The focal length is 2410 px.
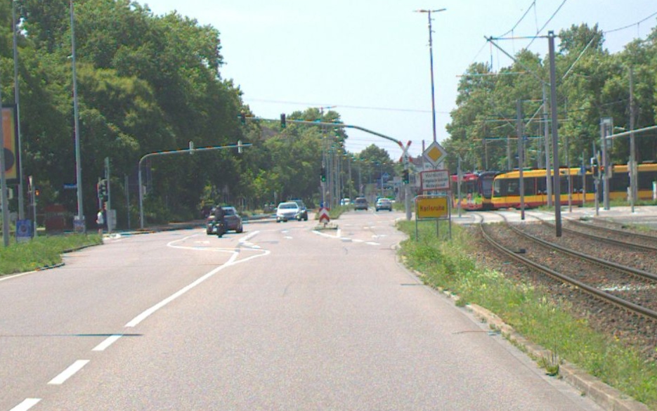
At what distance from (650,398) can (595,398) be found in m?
1.47

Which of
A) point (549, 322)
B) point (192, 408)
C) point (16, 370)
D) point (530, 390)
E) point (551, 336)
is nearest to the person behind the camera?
point (192, 408)

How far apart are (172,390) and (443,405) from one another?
2.19 meters

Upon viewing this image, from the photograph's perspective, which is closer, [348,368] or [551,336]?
[348,368]

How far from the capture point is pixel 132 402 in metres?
18.2

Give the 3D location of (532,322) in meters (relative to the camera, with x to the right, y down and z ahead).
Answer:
(2.37, 1.35, 28.07)

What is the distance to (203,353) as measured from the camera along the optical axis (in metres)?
23.5

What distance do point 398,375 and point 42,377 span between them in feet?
10.1

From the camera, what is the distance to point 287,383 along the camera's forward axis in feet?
65.3

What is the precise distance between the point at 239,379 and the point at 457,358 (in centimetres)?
349

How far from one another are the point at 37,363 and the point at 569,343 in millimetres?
5295

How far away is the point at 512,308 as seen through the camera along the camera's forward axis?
31284mm

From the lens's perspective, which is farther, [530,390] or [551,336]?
[551,336]

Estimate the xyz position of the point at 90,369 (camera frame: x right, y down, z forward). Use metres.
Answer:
(-2.10, 1.44, 21.24)

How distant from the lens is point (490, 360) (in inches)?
897

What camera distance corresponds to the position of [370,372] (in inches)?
838

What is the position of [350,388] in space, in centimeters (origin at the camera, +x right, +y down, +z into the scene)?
(18, 148, 1953)

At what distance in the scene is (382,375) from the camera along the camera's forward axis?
68.4 feet

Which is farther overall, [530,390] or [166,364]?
[166,364]

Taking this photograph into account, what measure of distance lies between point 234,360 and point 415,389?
365cm

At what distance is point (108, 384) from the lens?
1960cm

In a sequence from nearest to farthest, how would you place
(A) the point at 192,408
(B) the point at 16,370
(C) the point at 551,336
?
(A) the point at 192,408 → (B) the point at 16,370 → (C) the point at 551,336

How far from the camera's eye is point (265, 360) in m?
22.6
